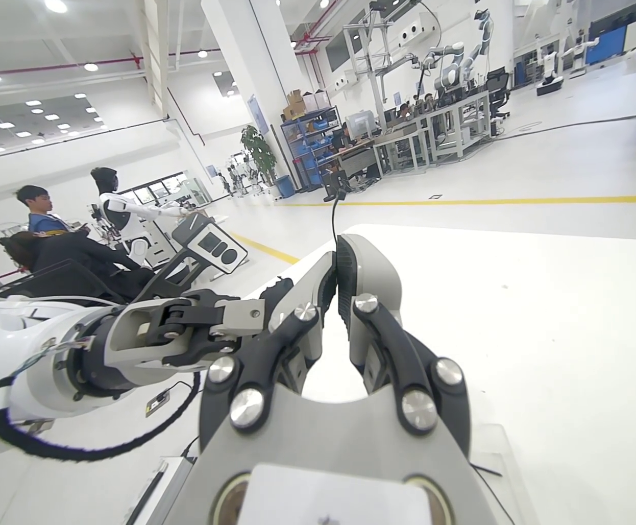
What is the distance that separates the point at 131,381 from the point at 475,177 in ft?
11.025

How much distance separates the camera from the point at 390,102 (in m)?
4.770

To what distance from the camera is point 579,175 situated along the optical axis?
1739 mm

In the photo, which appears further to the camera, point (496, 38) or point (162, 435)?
point (496, 38)

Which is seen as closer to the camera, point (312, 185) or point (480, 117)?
point (480, 117)

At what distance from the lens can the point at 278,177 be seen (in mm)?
5326

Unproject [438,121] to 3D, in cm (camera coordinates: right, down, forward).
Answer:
(209.9, -245.1, 361.0)

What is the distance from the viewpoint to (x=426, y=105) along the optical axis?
3612mm

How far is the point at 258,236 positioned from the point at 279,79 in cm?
310.0

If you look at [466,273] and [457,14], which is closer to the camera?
[466,273]

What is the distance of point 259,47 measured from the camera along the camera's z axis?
3.927 meters

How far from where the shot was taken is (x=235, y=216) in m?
5.533

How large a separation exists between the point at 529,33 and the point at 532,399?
24.022ft

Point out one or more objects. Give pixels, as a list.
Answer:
- clear plastic sheet (493, 445)
- zip tie (333, 214)

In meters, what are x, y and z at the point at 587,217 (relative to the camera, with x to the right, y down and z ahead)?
(1.792, -0.298, 1.345)

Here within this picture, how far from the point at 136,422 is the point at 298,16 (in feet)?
24.839

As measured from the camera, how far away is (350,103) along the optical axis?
544.7 centimetres

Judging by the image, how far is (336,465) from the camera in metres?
0.053
